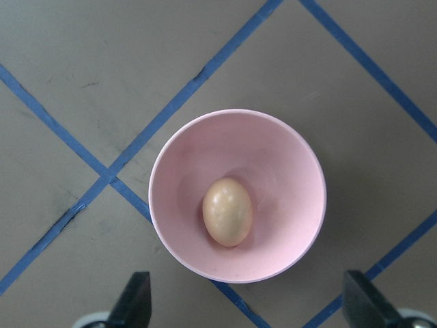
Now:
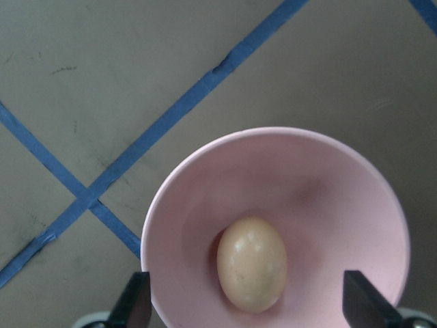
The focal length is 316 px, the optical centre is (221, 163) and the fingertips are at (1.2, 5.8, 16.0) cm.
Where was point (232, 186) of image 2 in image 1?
[210, 158]
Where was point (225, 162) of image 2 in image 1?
[202, 139]
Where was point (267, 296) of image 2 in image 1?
[239, 231]
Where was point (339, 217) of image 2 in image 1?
[285, 174]
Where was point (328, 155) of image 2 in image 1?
[271, 129]
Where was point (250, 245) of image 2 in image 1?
[224, 197]
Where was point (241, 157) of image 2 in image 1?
[212, 134]
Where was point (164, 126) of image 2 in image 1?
[162, 120]
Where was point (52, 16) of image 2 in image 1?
[81, 49]
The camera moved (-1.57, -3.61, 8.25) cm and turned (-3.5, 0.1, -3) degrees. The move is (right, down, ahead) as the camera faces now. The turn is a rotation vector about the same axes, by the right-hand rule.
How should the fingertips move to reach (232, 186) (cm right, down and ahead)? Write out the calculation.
Match in image 1: (210, 158)
Lens distortion: small
Corrected for the turn = (210, 158) rotated by (3.5, -0.1, 3) degrees = (210, 138)
Parallax in y = 138 - 186 = -48 px
Pixels from centre = 138 - 163 = -25 px
Depth = (focal length * move down - pixels from centre * move ahead) / parallax = (316 * (-3.61) - (-25) * 8.25) / (-48) = (-1140.76 - (-206.25)) / (-48) = -934.51 / (-48) = 19.5 cm
Right of the camera = (x - centre x) * depth / focal length = (232 - 221) * 19.5 / 316 = 0.7 cm
Down from the camera = (y - centre y) * depth / focal length = (186 - 163) * 19.5 / 316 = 1.4 cm
From the fingertips = (right, down, depth) - fingertips = (0.7, 1.4, 19.5) - (1.2, 5.8, 16.0) = (-0.5, -4.4, 3.5) cm
Is that point where the fingertips would close? no
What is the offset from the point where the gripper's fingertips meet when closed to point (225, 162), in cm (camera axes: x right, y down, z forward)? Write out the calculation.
Match in image 1: (202, 139)
Lens distortion: small
Corrected for the turn = (202, 139) rotated by (3.5, -0.1, 3) degrees = (203, 118)
Parallax in y = 118 - 162 = -44 px
Pixels from centre = 118 - 163 = -45 px
Depth = (focal length * move down - pixels from centre * move ahead) / parallax = (316 * (-3.61) - (-45) * 8.25) / (-44) = (-1140.76 - (-371.25)) / (-44) = -769.51 / (-44) = 17.5 cm
Right of the camera = (x - centre x) * depth / focal length = (225 - 221) * 17.5 / 316 = 0.2 cm
Down from the camera = (y - centre y) * depth / focal length = (162 - 163) * 17.5 / 316 = -0.1 cm
From the fingertips = (right, down, depth) - fingertips = (0.2, -0.1, 17.5) - (1.2, 5.8, 16.0) = (-1.0, -5.9, 1.5) cm
Is that point where the fingertips would close? no
